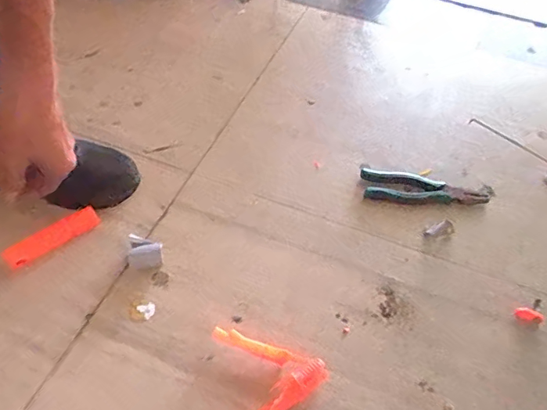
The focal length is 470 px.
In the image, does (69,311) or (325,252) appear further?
(325,252)

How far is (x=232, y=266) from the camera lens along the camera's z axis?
0.620m

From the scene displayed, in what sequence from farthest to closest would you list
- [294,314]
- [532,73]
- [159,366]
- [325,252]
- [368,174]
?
[532,73]
[368,174]
[325,252]
[294,314]
[159,366]

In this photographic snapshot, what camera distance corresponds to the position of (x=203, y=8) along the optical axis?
1048 mm

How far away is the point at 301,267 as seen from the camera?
2.066 ft

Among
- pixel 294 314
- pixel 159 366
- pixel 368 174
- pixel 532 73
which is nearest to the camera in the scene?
pixel 159 366

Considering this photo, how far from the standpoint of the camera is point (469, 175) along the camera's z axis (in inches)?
29.29

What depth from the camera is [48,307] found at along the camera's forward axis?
55.6 cm

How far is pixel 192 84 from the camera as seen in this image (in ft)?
2.859

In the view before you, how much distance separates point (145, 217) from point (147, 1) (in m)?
0.608

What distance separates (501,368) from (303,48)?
74.1cm

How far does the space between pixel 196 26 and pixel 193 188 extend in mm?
498

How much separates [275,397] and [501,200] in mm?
477

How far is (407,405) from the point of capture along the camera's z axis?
0.521 m

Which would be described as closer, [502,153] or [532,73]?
[502,153]

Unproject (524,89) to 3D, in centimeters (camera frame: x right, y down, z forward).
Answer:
(56.5, -25.9, 105.5)

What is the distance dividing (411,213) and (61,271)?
0.485 metres

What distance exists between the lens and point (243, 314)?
57.7cm

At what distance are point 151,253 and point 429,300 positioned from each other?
361mm

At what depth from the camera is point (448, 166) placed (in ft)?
2.514

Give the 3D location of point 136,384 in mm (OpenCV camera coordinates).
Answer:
(-149, 195, 510)

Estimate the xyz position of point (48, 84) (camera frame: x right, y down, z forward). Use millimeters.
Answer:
(-182, -97, 379)
